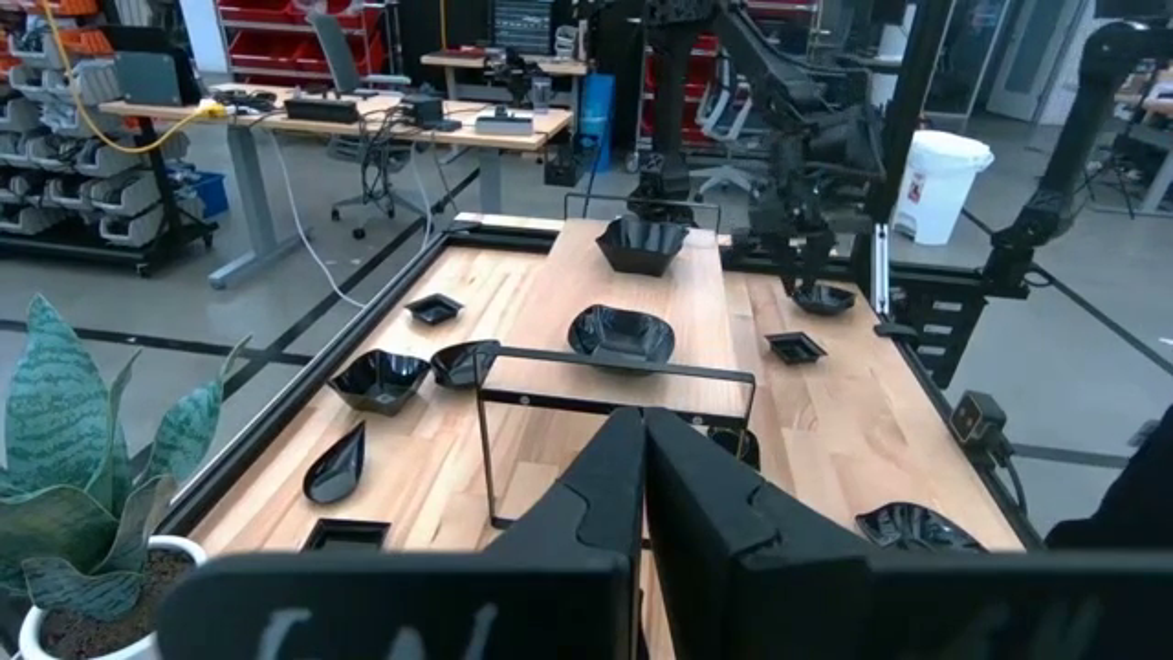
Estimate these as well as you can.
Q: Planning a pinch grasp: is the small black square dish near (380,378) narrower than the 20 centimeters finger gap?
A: Yes
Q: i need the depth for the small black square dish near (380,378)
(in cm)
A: That's 66 centimeters.
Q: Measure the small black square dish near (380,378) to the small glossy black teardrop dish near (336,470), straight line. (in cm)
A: Approximately 14 centimeters.
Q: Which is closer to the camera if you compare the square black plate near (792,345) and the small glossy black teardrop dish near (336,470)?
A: The small glossy black teardrop dish.
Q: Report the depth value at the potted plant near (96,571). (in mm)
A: The potted plant near (96,571) sits about 335 millimeters away.
